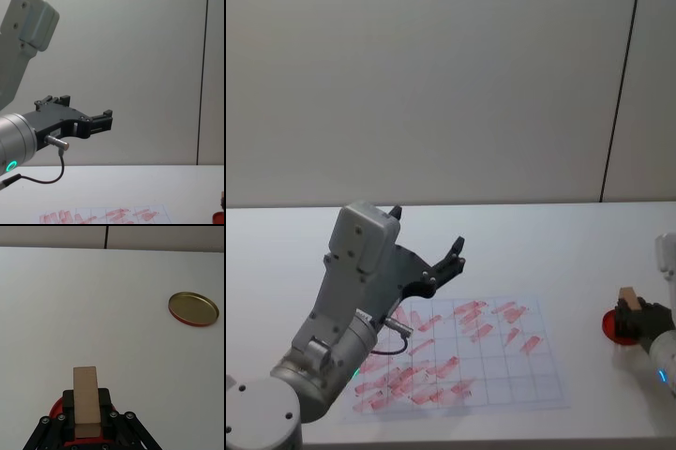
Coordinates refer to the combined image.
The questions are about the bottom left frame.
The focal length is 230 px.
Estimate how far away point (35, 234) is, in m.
0.403
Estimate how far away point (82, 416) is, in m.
0.157
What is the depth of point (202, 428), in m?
0.218
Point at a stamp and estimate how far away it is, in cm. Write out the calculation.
Location: (85, 396)
Opposite edges: (85, 367), (88, 437)
Size in the image = sqrt((88 - 85)**2 + (437 - 367)**2) = 70 px
Actual size ~ 5.0 cm
Depth = focal length * actual size / size in the image = 230 * 5.0 / 70 = 16.4 cm
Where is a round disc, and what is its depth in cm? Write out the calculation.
Location: (194, 308)
Opposite edges: (169, 301), (217, 317)
Size in the image = sqrt((217 - 169)**2 + (317 - 301)**2) = 51 px
Actual size ~ 6.7 cm
Depth = focal length * actual size / size in the image = 230 * 6.7 / 51 = 30.2 cm
